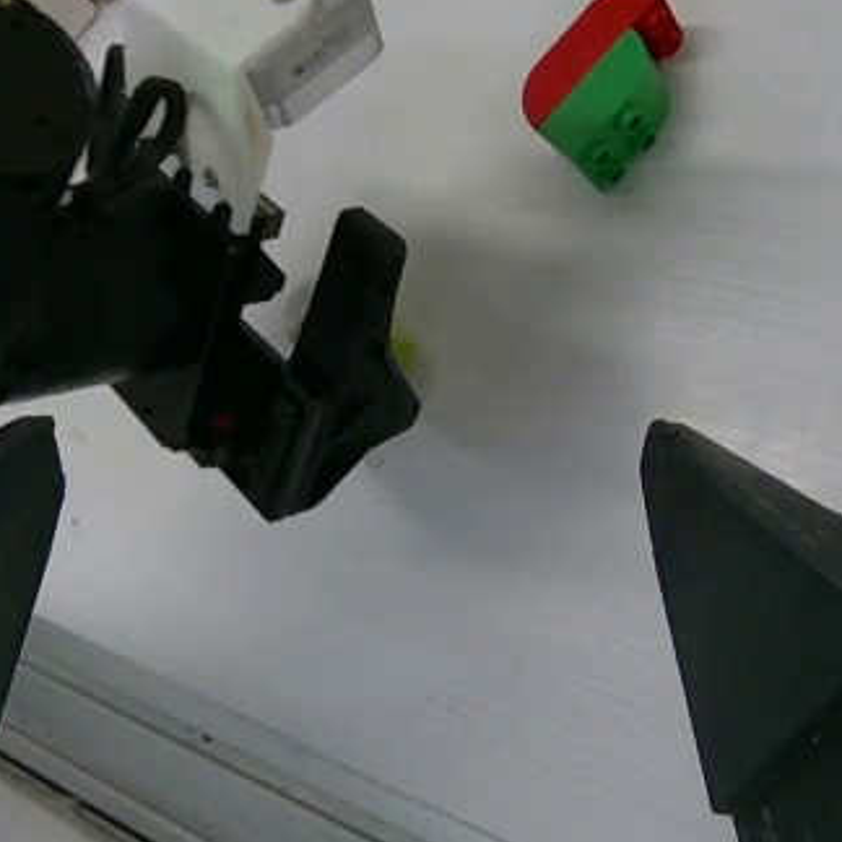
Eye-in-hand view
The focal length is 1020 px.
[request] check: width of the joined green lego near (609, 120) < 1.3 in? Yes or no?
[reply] No
